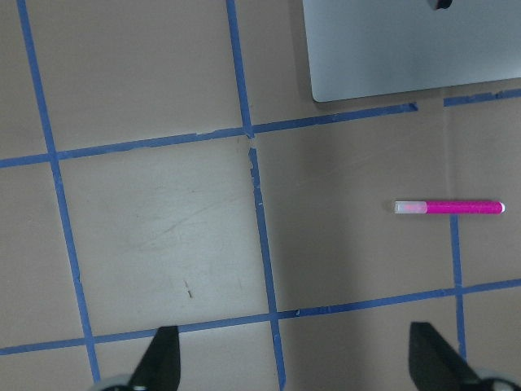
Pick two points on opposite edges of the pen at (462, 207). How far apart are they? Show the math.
Physical size ≈ 13.5 cm
Edges: (394, 207), (505, 207)
Apparent size = 505 − 394 = 111 px
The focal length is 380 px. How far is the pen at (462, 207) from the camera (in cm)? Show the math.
Depth = focal length × physical size / apparent size = 380 × 13.5 / 111 = 46.2 cm
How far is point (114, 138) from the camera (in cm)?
45.6
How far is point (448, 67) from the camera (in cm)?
44.3
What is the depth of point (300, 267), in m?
0.482
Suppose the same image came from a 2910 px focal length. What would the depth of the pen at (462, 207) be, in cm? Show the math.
Depth = focal length × physical size / apparent size = 2910 × 13.5 / 111 = 353.9 cm
